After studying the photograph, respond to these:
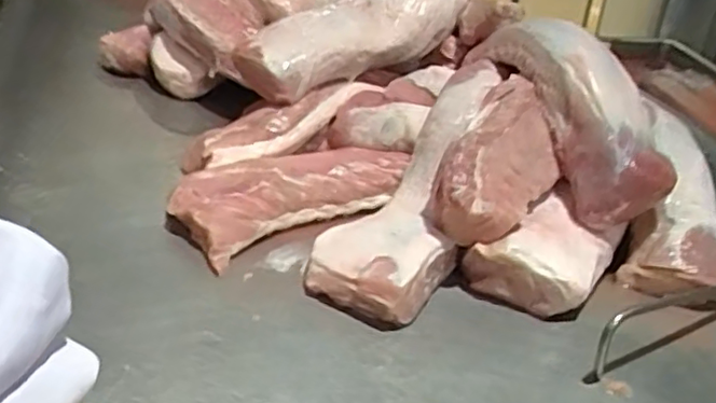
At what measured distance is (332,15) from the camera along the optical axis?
3.362 ft

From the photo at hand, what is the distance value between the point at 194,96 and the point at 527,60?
0.541 m

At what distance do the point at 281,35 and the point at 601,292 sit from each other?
53.6 centimetres

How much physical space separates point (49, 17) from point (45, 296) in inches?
52.27

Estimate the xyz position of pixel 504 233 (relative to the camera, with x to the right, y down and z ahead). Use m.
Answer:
(0.160, 0.035, 0.755)

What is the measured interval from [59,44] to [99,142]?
0.406 m

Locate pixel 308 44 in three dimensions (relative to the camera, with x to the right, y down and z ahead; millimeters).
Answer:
(-70, -222, 974)

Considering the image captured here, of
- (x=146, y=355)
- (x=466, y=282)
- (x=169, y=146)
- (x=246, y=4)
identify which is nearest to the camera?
(x=146, y=355)

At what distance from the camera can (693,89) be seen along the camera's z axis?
2.215 metres

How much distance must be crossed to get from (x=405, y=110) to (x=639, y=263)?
0.366 m

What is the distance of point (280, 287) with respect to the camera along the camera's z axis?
2.443 feet

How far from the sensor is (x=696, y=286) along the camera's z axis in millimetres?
773

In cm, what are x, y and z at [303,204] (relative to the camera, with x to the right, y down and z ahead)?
(-6.8, 0.3, 85.3)

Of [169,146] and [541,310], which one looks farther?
[169,146]

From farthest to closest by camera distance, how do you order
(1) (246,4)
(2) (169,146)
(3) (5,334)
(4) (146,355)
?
1. (1) (246,4)
2. (2) (169,146)
3. (4) (146,355)
4. (3) (5,334)

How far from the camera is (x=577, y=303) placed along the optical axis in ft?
2.439

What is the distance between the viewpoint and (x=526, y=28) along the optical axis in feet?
3.146

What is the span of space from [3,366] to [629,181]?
686 millimetres

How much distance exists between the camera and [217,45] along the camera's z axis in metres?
1.043

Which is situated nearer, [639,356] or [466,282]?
[639,356]

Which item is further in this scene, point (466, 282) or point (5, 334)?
point (466, 282)

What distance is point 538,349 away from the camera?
0.706 meters

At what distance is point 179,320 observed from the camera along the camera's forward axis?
67.7cm
